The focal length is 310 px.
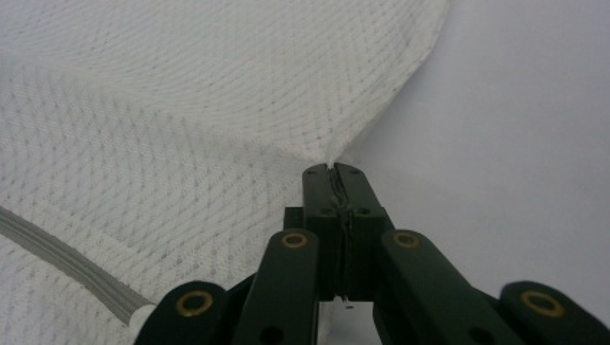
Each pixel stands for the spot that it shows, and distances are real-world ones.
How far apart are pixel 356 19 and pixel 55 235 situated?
0.600ft

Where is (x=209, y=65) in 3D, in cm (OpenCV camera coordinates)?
(-5.5, -6.1, 17.9)

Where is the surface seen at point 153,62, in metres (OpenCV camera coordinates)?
(-0.090, -0.065, 0.185)

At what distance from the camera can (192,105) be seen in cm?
16.5

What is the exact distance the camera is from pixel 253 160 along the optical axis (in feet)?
0.456

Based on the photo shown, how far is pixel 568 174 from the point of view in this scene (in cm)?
13.2

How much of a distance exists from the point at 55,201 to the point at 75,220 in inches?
0.78

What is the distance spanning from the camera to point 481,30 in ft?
0.533

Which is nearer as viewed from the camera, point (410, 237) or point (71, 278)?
point (410, 237)

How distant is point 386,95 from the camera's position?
0.146 m

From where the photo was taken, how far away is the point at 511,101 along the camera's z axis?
0.146 m

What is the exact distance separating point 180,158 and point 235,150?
0.030 meters

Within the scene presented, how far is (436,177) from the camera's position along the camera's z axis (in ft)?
0.447

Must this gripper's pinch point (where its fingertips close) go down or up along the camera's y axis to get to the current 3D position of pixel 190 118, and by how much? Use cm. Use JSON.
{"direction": "up", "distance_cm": 3.4}

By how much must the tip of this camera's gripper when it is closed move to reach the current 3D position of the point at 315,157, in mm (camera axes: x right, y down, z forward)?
(-4, -13, 17)

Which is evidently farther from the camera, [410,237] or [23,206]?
[23,206]

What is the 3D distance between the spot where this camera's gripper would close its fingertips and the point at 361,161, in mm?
29

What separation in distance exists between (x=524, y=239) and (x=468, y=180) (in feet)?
0.101

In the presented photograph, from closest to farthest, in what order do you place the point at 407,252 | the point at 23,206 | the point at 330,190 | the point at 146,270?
the point at 407,252, the point at 330,190, the point at 146,270, the point at 23,206

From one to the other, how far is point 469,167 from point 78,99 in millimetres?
203

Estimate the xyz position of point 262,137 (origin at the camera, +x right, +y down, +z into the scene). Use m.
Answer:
(-0.019, -0.016, 0.143)

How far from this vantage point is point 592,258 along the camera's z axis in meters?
0.120

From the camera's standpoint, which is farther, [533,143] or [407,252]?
[533,143]

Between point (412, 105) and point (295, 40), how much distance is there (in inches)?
2.99

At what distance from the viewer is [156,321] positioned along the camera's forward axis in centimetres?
5.2

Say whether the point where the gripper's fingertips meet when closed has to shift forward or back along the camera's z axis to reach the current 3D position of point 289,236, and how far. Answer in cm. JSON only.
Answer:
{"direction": "back", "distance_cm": 3.8}

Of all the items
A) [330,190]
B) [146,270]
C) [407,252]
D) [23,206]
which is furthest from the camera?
[23,206]
